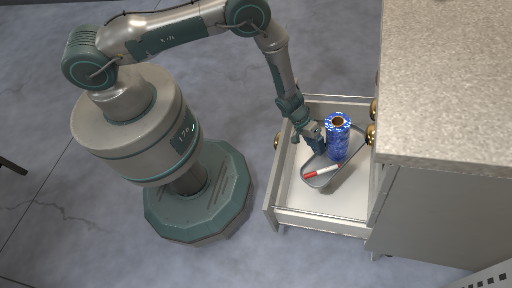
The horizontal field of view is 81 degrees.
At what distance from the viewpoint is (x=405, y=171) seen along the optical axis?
22.50 inches

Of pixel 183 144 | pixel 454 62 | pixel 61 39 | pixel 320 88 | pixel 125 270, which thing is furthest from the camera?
pixel 61 39

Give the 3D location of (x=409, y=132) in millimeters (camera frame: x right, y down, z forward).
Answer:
(282, -21, 548)

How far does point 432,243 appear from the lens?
0.878 metres

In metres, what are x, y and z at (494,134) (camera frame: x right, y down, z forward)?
(0.411, -0.016, 0.515)

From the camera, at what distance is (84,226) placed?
159.0 centimetres

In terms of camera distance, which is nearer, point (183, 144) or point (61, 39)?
point (183, 144)

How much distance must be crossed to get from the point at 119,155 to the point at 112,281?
2.863 feet

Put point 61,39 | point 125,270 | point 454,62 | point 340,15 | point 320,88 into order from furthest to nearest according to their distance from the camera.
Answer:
point 61,39 → point 340,15 → point 320,88 → point 125,270 → point 454,62

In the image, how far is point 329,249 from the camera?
128.9 centimetres

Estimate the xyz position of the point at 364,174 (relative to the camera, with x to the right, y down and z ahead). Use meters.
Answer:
(0.451, 0.127, 1.241)

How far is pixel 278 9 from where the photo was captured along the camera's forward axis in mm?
2257

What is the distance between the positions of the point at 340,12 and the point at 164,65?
1.309m

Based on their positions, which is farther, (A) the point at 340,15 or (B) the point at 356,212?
(A) the point at 340,15

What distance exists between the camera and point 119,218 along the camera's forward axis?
1574mm

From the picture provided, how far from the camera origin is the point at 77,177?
1.778 meters

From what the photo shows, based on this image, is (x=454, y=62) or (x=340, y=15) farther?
(x=340, y=15)

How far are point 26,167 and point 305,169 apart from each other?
1.829 meters

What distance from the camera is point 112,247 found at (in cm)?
149.4

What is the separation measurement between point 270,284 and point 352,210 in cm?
46.8

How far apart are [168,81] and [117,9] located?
91.26 inches

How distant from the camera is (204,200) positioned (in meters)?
1.308

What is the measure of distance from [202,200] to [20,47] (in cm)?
262.3
